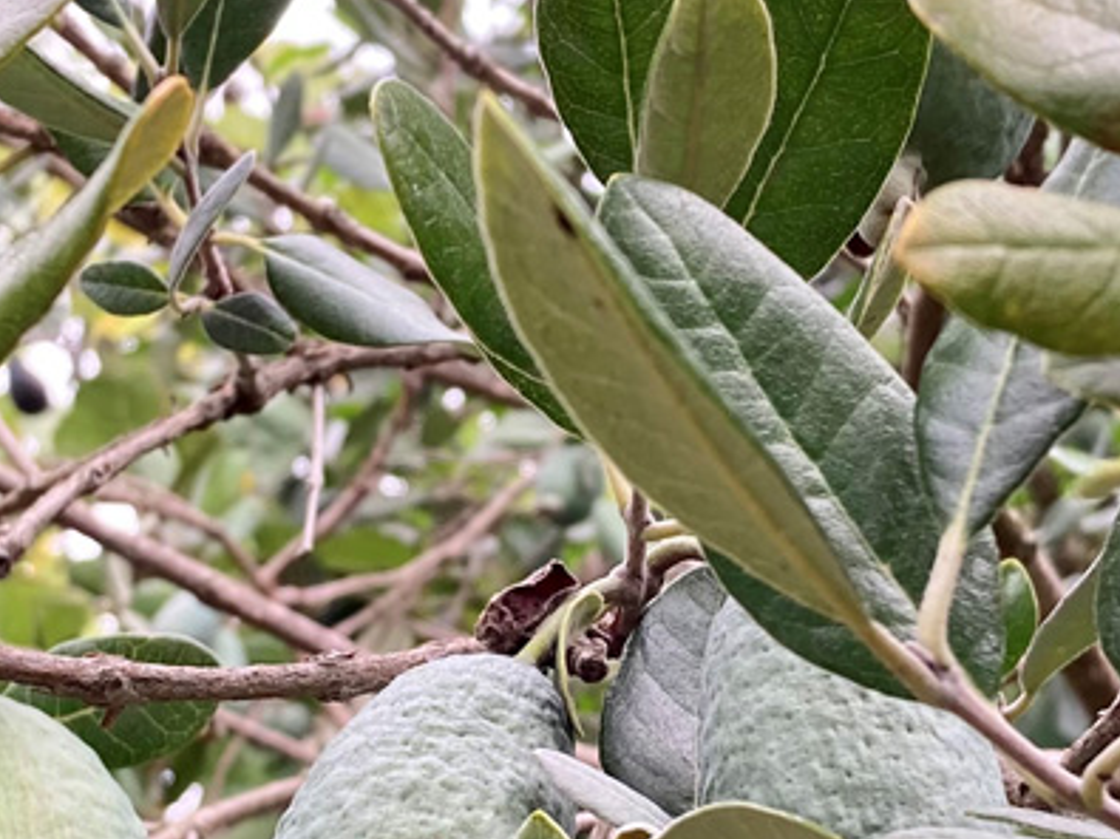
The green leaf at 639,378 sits 9 inches from the camera.
